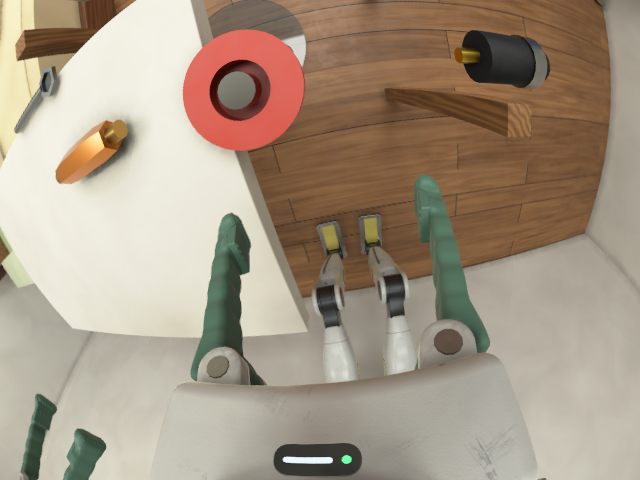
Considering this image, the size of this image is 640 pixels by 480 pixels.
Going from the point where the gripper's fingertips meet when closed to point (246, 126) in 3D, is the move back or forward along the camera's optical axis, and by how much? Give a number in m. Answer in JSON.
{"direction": "forward", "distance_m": 0.034}

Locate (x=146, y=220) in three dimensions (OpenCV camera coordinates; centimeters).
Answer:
(-24.4, -2.7, 28.8)

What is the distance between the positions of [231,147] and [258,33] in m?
0.114

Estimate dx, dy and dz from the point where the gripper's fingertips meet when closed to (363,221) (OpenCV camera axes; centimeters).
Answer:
(20.1, -6.8, 98.7)

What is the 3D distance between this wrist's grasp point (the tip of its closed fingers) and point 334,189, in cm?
94.6

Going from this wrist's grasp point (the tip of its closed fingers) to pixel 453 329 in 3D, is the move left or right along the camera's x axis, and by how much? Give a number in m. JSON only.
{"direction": "right", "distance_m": 0.036}

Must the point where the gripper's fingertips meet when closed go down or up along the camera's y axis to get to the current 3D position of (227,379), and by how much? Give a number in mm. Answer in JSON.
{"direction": "down", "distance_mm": 66}

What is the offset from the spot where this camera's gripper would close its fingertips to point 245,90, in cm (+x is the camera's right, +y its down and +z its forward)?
(-7.1, -11.1, 0.8)

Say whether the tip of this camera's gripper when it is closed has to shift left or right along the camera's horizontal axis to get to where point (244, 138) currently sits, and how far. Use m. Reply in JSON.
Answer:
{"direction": "left", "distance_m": 0.078}

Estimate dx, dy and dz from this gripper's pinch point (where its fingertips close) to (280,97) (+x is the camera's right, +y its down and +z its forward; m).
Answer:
(-0.041, -0.108, 0.020)

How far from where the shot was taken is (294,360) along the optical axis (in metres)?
1.149

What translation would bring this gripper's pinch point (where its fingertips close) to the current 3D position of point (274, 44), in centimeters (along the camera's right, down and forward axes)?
(-4.5, -15.0, -0.9)

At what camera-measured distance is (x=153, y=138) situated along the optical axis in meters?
0.225

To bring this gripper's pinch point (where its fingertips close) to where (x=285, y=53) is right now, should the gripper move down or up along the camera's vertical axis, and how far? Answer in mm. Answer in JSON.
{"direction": "up", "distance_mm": 142}

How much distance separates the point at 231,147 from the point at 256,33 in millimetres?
114

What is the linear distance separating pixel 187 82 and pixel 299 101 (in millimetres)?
113

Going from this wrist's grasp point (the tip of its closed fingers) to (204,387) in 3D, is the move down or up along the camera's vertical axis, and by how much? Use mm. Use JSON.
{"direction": "down", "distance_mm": 63}

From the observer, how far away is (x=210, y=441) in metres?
0.043

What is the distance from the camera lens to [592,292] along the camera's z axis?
837 millimetres

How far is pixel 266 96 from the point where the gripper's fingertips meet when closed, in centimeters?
13.7
